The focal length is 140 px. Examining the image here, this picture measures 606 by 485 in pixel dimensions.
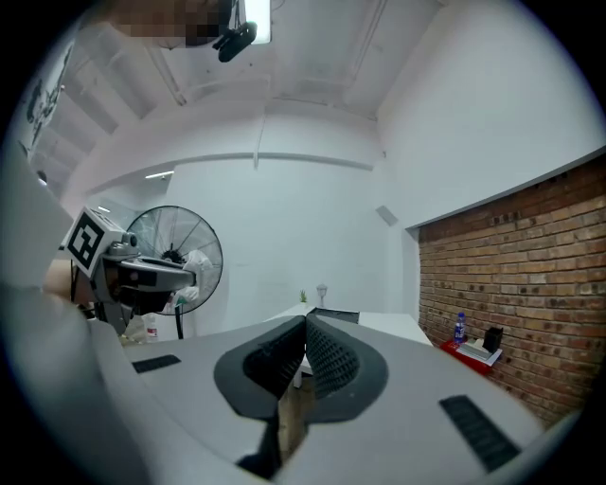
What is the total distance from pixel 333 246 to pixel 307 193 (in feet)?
2.03

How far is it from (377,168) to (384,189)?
344 mm

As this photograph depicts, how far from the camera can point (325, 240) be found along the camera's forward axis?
140.9 centimetres

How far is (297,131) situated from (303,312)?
1975 millimetres

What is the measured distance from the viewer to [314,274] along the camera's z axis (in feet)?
4.43

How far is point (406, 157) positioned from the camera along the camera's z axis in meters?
1.22

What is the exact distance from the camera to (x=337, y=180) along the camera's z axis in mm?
1528

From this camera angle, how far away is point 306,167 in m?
1.52

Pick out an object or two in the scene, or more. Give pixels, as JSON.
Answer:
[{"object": "box", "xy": [334, 315]}]

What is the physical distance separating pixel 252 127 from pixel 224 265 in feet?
5.62

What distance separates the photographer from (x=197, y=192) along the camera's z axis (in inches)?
54.03

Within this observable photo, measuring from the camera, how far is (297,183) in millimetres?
1480

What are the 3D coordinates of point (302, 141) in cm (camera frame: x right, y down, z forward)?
(-1.8, -119.2, 150.9)

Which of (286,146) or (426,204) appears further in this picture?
(286,146)

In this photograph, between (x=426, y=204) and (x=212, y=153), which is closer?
(x=426, y=204)

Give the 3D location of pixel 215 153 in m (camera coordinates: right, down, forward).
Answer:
(-1.060, -1.048, 1.397)

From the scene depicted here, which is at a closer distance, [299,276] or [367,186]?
[299,276]

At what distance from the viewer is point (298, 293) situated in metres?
1.31
